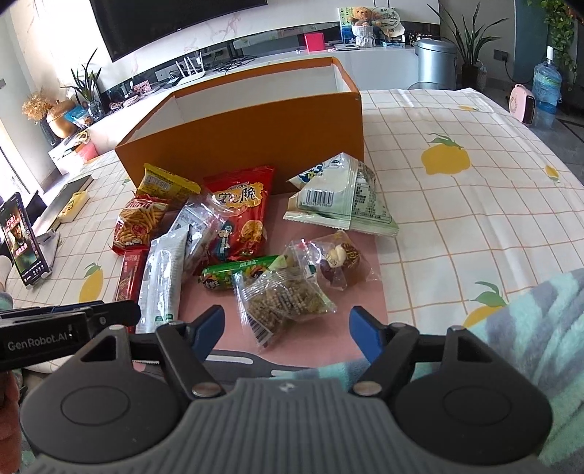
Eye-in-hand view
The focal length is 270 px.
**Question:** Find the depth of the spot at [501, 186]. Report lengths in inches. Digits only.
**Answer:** 10.4

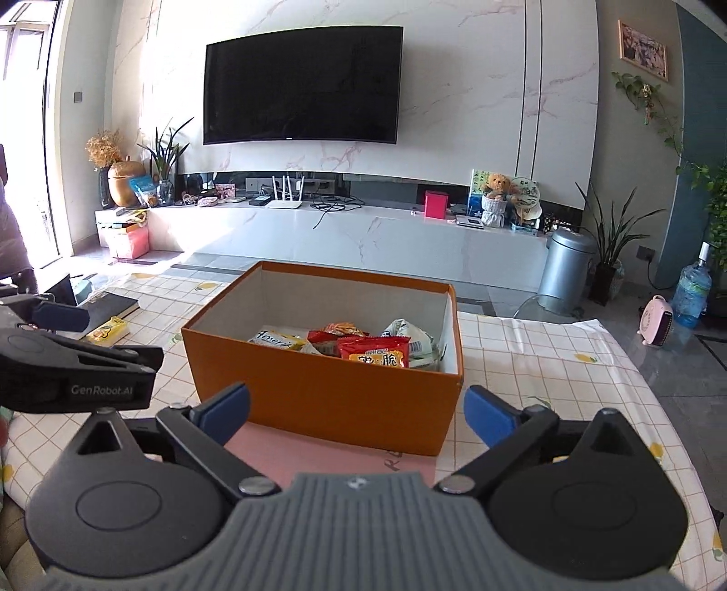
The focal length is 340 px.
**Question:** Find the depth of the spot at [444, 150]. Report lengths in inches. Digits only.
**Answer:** 66.3

